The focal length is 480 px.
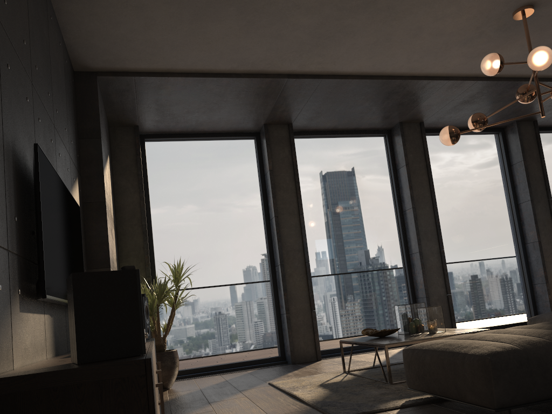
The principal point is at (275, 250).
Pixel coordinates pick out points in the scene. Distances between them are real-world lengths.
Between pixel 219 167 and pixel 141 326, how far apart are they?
4533mm

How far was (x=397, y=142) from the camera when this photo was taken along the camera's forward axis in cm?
662

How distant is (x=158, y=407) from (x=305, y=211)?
4.22 meters

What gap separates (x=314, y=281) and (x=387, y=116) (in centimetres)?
238

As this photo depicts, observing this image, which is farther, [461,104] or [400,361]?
[461,104]

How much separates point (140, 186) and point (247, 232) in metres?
1.42

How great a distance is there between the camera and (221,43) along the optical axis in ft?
13.9

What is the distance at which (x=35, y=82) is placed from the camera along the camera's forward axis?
106 inches

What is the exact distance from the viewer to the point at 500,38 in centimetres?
469

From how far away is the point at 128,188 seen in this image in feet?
18.2

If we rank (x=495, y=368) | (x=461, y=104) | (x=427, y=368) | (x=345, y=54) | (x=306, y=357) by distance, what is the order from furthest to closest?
(x=461, y=104)
(x=306, y=357)
(x=345, y=54)
(x=427, y=368)
(x=495, y=368)

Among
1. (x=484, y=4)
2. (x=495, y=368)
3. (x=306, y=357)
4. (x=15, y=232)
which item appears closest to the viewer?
(x=15, y=232)

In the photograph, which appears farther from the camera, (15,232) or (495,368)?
(495,368)

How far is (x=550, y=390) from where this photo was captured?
232cm

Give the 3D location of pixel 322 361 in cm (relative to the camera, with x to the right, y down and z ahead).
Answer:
(54, 131, 559)

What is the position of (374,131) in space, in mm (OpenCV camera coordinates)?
(1384, -1672, 6696)

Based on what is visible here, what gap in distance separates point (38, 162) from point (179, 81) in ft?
9.26

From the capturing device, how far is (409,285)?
648 centimetres

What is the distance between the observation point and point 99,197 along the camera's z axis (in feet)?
14.1

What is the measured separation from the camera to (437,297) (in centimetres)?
630

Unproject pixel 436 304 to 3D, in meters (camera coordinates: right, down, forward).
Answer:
(2.12, 0.72, 6.28)

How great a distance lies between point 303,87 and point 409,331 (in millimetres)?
2809

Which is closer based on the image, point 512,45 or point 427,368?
point 427,368
